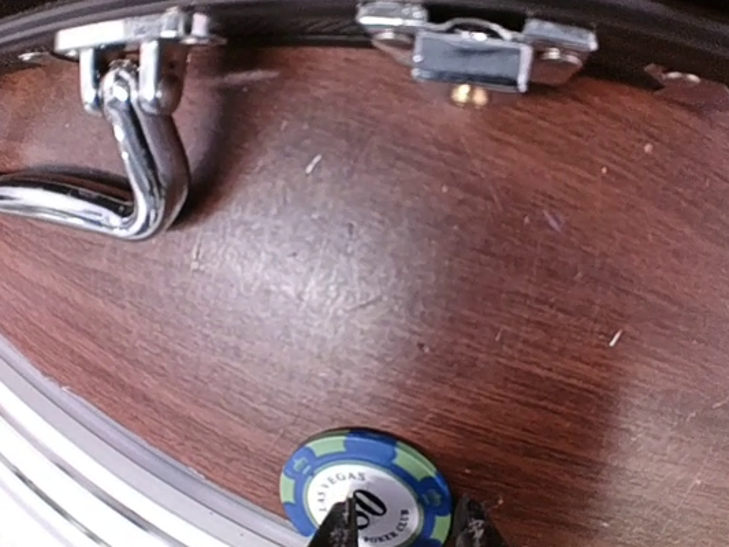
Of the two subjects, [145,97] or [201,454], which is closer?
[145,97]

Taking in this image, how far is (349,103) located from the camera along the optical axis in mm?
80

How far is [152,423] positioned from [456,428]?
7.9 cm

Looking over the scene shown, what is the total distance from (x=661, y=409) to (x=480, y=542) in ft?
0.142

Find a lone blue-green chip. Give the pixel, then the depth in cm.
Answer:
(364, 491), 9.3 cm

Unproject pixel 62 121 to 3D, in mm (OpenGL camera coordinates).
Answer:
(-80, 40, -101)

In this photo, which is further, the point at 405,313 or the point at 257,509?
the point at 257,509

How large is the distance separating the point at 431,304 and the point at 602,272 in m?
0.032

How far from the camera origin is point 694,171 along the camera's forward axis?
66mm

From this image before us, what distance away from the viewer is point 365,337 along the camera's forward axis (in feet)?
0.291

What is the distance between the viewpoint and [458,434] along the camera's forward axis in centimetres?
8.8

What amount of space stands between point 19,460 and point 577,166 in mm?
209

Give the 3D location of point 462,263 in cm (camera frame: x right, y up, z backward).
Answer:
(1.7, 0.2, -8.1)

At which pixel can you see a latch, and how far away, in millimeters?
[480,52], 46 millimeters

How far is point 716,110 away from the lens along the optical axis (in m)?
0.061

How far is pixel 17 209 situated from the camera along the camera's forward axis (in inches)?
3.86

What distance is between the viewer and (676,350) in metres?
0.072

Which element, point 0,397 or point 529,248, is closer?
point 529,248

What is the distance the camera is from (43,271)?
4.43 inches
